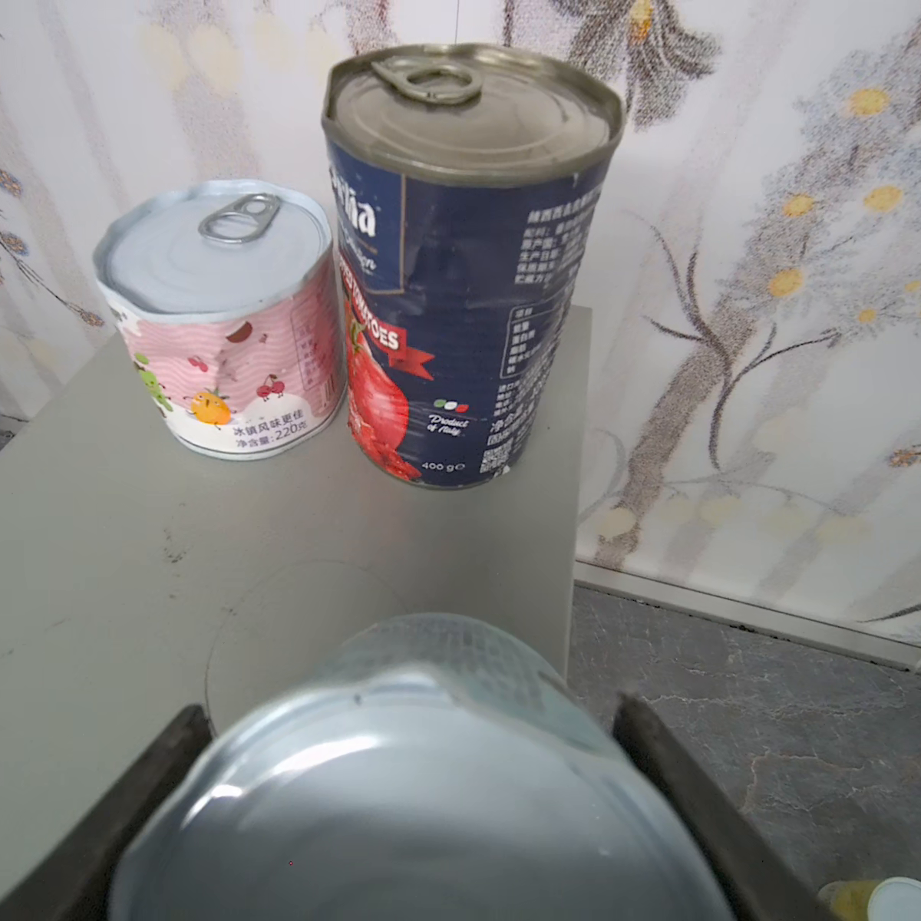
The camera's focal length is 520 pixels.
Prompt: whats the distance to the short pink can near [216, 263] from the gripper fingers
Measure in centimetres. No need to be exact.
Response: about 14 cm

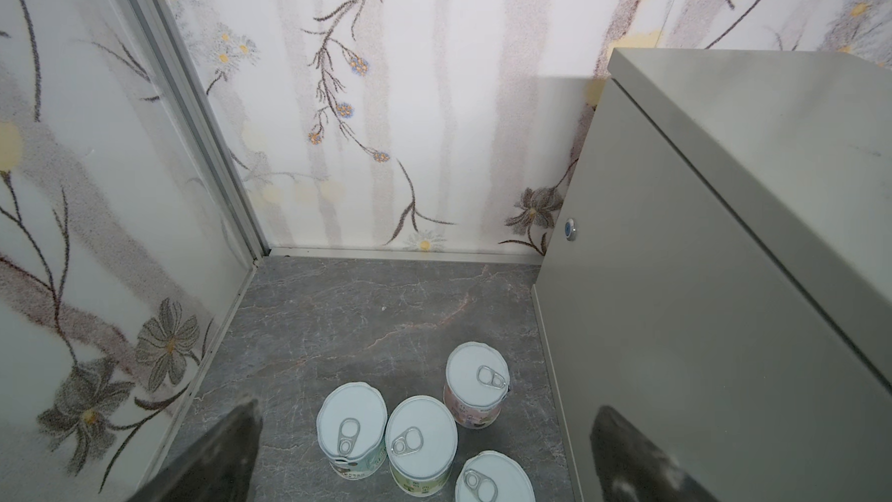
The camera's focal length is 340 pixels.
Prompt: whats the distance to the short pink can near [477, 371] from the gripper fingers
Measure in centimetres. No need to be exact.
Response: about 33 cm

